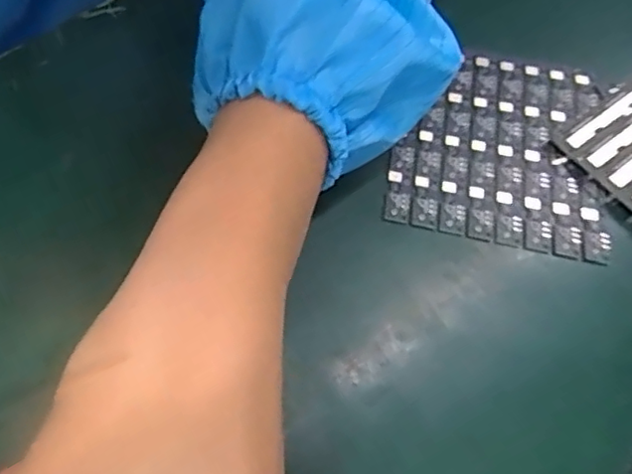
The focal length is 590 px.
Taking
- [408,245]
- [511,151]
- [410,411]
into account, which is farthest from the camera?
[511,151]

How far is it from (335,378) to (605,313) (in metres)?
0.12

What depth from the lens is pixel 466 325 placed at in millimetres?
255

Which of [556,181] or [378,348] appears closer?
[378,348]

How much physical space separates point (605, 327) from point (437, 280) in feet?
0.22

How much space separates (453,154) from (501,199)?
0.03m

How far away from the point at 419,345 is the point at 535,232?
76mm

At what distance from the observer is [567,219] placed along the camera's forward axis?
0.28 metres

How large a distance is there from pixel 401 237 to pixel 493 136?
72 millimetres

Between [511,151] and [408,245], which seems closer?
[408,245]

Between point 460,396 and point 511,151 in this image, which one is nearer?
point 460,396

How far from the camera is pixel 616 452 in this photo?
244 millimetres

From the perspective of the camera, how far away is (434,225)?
0.27 m

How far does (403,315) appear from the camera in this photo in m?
0.25

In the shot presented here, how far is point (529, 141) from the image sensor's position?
295 millimetres

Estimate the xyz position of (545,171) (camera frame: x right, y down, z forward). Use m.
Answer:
(0.104, -0.031, 0.289)

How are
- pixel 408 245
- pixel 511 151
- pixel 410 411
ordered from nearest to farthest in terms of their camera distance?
pixel 410 411
pixel 408 245
pixel 511 151

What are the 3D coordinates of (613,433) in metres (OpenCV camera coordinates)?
(0.109, 0.072, 0.247)

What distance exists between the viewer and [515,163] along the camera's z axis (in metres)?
0.29

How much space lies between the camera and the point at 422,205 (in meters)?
0.27

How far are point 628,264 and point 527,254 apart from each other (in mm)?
42

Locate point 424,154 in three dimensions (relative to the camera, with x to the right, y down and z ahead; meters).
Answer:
(0.050, -0.040, 0.285)

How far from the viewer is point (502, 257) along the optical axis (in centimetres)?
27.1
